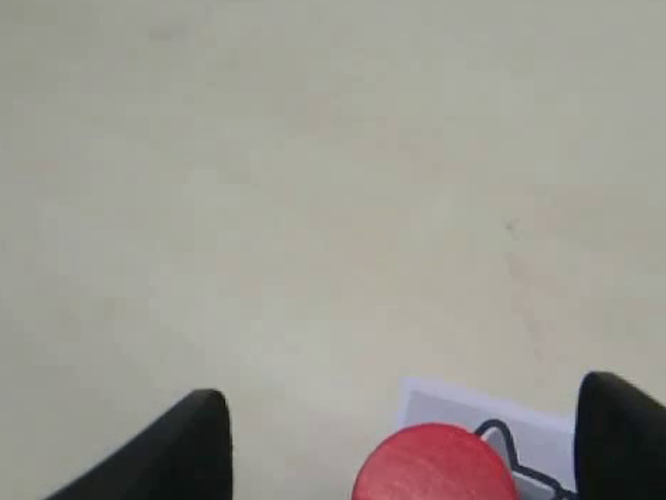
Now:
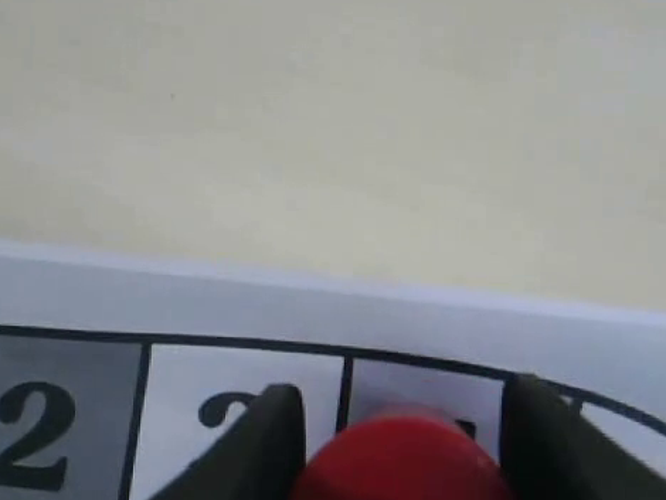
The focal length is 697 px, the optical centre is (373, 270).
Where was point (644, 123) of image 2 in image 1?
out of view
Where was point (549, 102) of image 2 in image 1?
out of view
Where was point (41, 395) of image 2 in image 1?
out of view
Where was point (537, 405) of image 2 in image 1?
on the gripper
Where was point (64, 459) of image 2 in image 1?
out of view
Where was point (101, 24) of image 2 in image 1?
out of view
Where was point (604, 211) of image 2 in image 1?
out of view
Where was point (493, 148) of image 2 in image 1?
out of view
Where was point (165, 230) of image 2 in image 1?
out of view
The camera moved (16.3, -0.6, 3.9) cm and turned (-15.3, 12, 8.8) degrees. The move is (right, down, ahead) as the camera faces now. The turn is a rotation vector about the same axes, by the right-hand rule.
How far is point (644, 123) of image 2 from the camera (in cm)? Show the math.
In image 1: out of view, so can't triangulate
Depth by eye ≈ 16.1 cm
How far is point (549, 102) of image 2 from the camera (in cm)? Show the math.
In image 1: out of view, so can't triangulate
Depth by eye ≈ 16.2 cm
